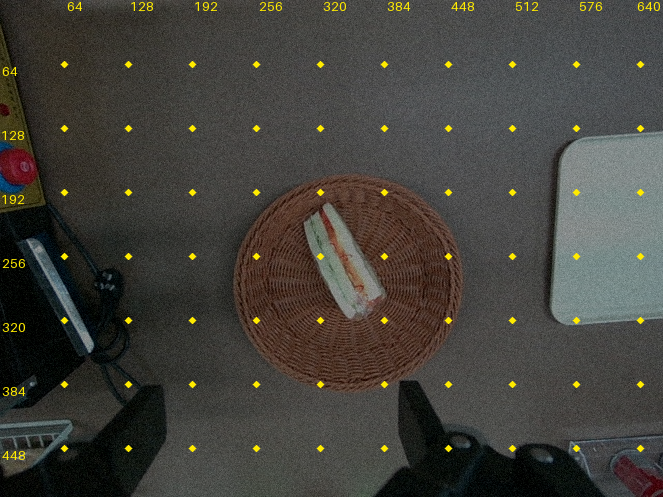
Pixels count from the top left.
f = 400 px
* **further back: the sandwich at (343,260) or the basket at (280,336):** The basket.
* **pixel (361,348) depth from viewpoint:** 58.2 centimeters.
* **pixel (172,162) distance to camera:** 52.5 centimeters.
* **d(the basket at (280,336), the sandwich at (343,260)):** 16.1 centimeters.
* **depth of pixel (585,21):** 49.3 centimeters.
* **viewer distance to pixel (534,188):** 54.2 centimeters.
